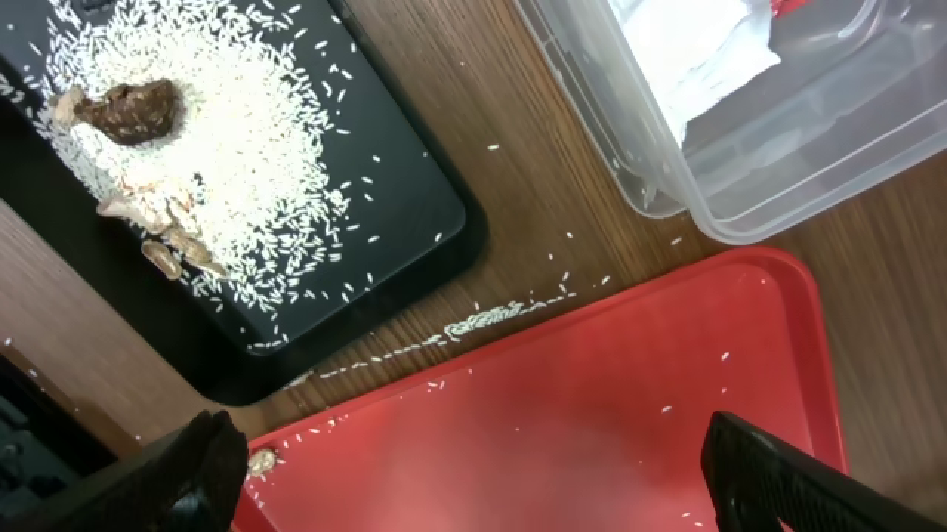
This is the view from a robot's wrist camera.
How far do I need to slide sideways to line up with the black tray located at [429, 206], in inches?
1.0 in to the left
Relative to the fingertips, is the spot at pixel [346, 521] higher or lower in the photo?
lower
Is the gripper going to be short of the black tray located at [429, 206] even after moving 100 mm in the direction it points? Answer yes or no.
yes
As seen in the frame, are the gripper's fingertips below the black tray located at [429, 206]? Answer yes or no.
yes
